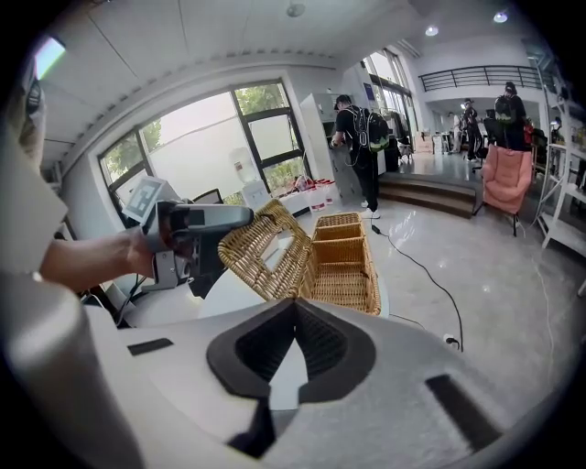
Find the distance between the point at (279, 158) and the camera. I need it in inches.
90.8 in.

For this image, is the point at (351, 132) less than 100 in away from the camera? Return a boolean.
True

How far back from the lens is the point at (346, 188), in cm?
219.5 cm.

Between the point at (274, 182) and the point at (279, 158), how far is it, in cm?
44.2 cm.

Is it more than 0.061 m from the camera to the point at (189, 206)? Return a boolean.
True

